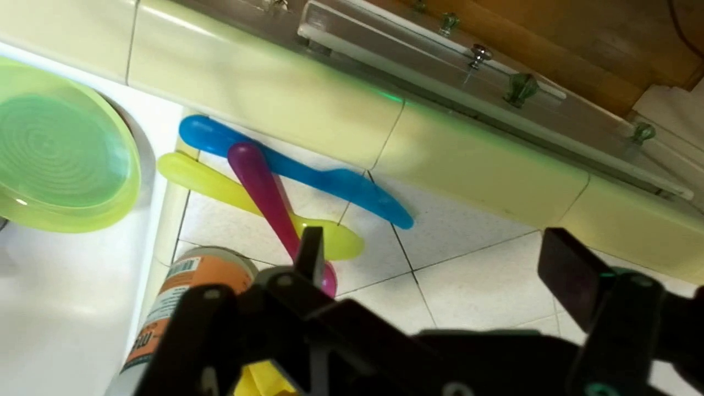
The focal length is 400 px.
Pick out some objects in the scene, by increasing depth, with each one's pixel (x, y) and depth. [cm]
1. blue plastic knife: [202, 132]; 25.3 cm
2. purple plastic utensil: [246, 159]; 25.5 cm
3. yellow object: [474, 163]; 27.7 cm
4. orange and white canister: [199, 266]; 28.7 cm
5. yellow plastic spoon: [340, 242]; 31.4 cm
6. yellow object: [617, 219]; 31.4 cm
7. green plastic bowl: [69, 162]; 39.3 cm
8. white sink: [70, 304]; 56.2 cm

